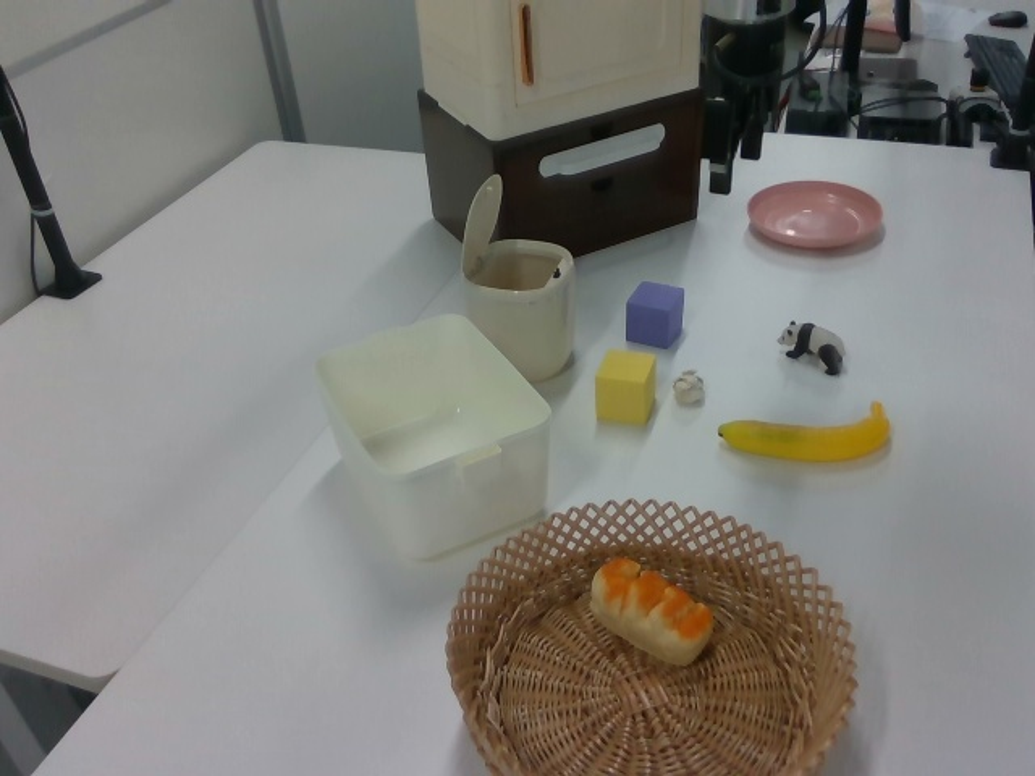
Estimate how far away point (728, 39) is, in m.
0.93
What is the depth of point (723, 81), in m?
0.95
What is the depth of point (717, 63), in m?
0.95
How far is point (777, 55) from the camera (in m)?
0.94
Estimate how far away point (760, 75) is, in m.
0.94
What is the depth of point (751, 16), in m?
0.90
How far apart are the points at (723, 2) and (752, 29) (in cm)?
4.3
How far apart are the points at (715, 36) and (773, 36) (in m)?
0.05
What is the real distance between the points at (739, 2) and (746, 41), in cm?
3.8
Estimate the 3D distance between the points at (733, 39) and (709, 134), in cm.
9.0
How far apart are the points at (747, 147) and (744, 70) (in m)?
0.14
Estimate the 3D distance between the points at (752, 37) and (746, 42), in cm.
0.7
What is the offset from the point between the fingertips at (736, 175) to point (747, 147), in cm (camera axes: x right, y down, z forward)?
1.8, -3.5, 2.4
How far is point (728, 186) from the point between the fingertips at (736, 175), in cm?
5.1
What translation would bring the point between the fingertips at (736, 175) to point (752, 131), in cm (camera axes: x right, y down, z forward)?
2.0, -4.9, 1.1
